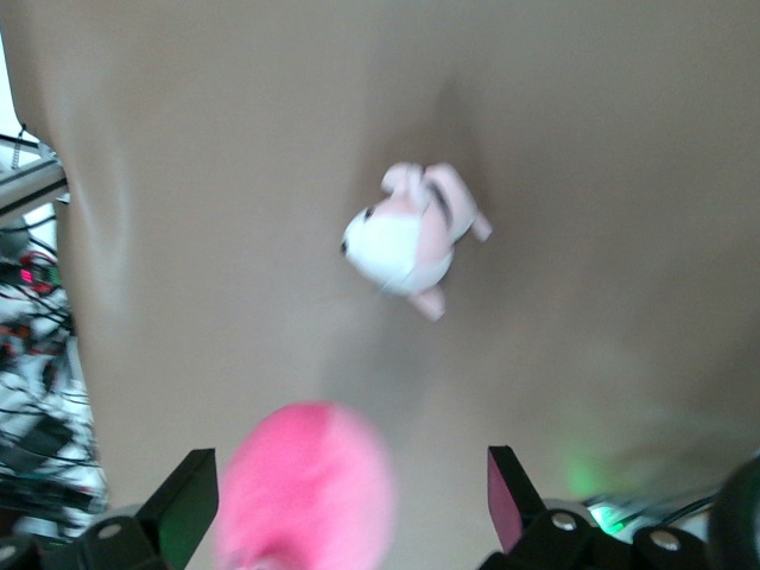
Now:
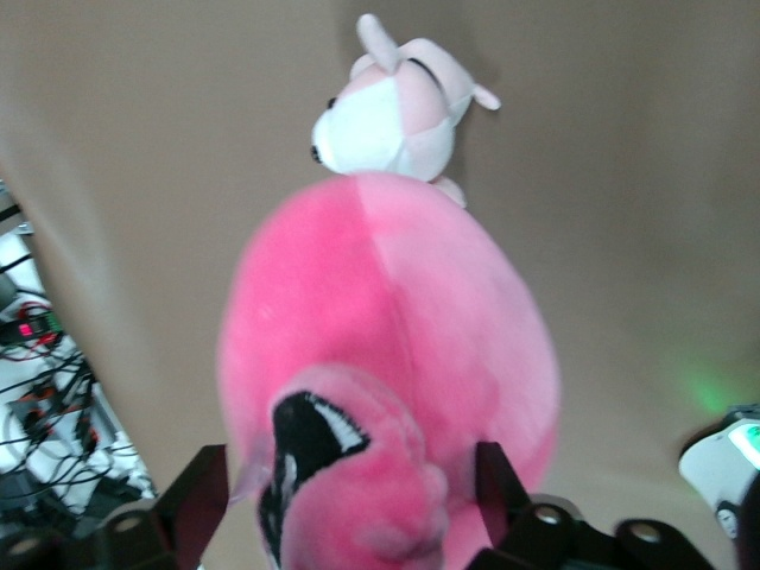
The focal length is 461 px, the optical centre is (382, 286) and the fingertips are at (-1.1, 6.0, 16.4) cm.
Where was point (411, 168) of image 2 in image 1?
[412, 285]
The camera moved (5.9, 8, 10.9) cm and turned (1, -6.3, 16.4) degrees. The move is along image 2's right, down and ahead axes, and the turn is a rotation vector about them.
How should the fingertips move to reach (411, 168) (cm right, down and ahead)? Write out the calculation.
Same point in image 1: (412, 285)
Lens distortion: small
Without the rotation = (412, 285) rotated by (-1, 6.3, -16.4) degrees = (462, 277)
Parallax in y = 277 − 168 = 109 px
Pixels from centre = 277 − 286 = -9 px
Depth = (focal length × move down − pixels from centre × move ahead) / parallax = (461 × 8 − (-9) × 10.9) / 109 = (3688 − (-98.1)) / 109 = 3786.1 / 109 = 34.7 cm
Right of the camera = (x − centre x) × depth / focal length = (411 − 382) × 34.7 / 461 = 2.2 cm
Down from the camera = (y − centre y) × depth / focal length = (168 − 286) × 34.7 / 461 = -8.9 cm
Offset = (right, down, depth) − fingertips = (2.2, -8.9, 34.7) − (-1.1, 6.0, 16.4) = (3.3, -14.9, 18.3) cm
Would the fingertips close on that exact spot? no
